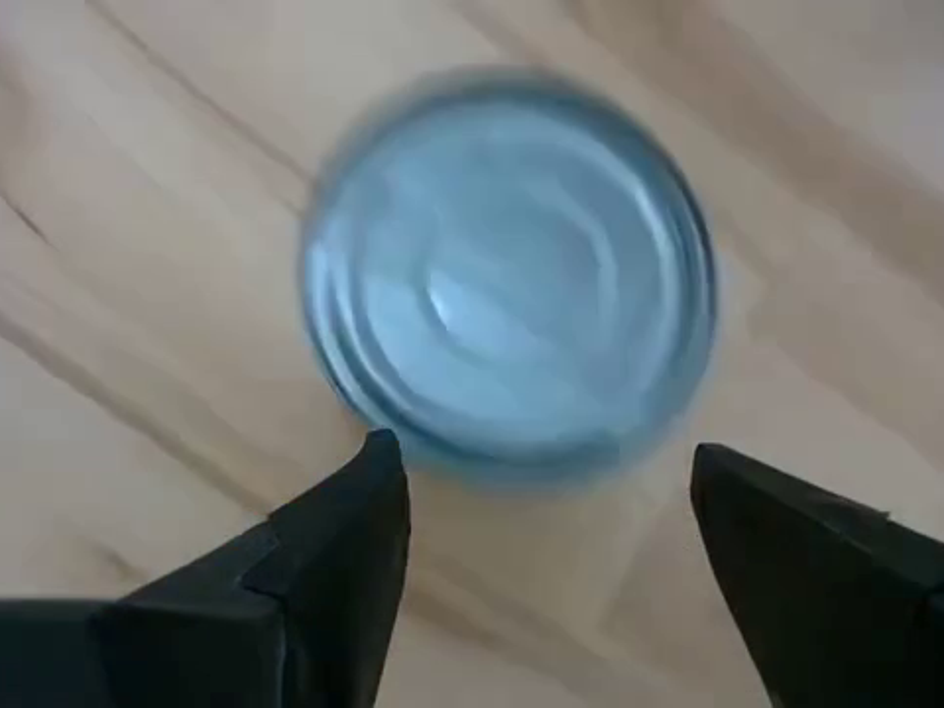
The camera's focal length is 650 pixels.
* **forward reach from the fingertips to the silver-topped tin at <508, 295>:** 4.7 cm
